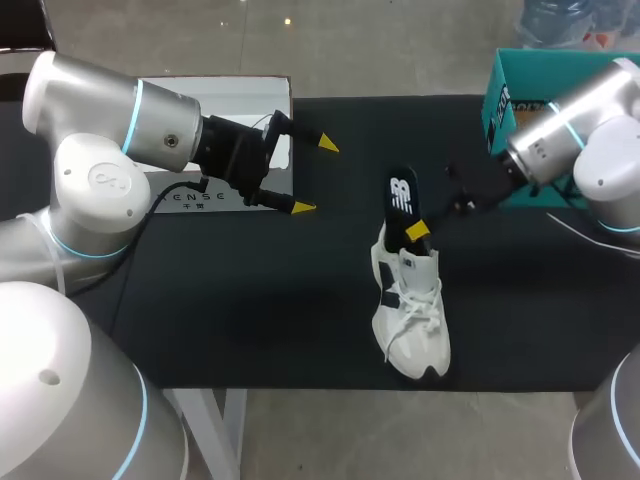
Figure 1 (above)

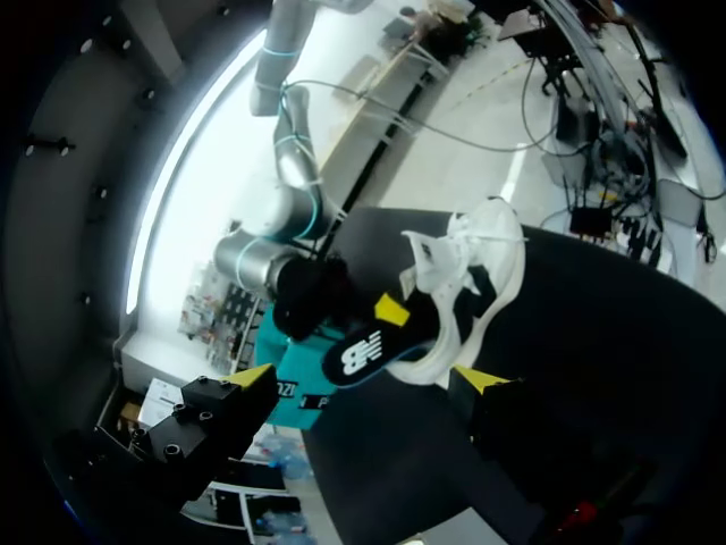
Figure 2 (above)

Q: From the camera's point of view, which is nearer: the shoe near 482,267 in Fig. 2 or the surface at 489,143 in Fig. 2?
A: The shoe near 482,267 in Fig. 2
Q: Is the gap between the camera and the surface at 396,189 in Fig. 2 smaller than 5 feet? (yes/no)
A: No
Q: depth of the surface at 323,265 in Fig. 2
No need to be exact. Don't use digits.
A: One foot
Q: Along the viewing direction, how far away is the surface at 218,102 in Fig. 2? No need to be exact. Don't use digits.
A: Seven feet
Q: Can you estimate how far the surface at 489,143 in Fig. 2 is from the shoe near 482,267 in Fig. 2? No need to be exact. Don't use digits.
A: Six feet
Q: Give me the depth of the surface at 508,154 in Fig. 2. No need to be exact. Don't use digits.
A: Four feet
